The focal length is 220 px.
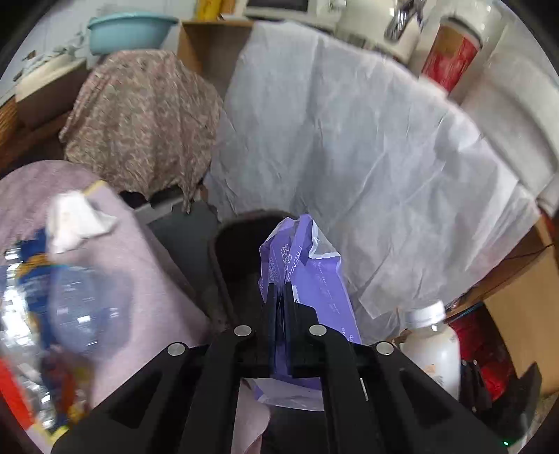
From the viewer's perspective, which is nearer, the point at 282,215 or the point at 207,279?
the point at 282,215

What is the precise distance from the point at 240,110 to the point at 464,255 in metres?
0.58

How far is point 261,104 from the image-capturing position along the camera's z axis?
17.13 inches

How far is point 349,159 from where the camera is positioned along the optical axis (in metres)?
0.35

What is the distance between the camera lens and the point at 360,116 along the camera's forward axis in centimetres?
31.2

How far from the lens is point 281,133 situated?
1.452ft

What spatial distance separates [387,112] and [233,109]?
40.8 cm

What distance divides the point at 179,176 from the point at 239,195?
1.131 ft

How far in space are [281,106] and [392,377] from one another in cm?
48.6

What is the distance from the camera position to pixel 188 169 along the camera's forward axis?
0.80 meters

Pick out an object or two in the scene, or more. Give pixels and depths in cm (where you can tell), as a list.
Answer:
- teal basin (129,31)
- floral cloth (139,115): 48.0 cm
- purple plastic packet (307,265)
- pink cloth (157,279): 17.1 cm
- white sheet (349,157): 35.0 cm
- red bag (482,349)

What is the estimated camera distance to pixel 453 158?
23.1 cm

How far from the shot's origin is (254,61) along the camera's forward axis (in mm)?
397

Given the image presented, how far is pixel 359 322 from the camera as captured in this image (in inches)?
16.83

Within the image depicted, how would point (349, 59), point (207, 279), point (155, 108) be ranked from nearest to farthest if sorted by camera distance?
point (349, 59) → point (155, 108) → point (207, 279)

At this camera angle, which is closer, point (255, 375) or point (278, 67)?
point (255, 375)

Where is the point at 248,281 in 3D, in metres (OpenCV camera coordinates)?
(-0.104, 0.152, 0.667)

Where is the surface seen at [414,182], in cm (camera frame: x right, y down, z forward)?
(21.3, -8.2, 28.9)
